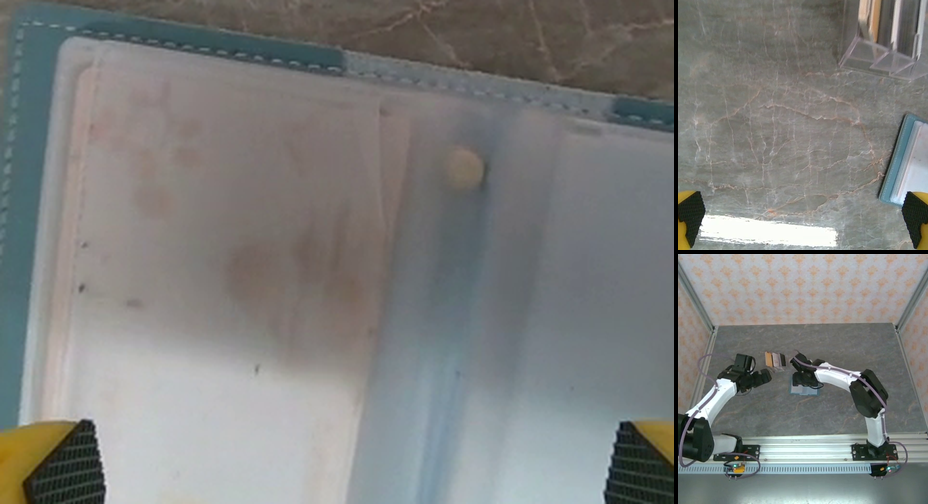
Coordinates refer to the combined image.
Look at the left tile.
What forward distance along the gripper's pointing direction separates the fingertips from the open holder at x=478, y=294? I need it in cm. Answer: 3.0
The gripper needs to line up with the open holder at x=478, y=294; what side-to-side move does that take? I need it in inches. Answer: right by 0.8
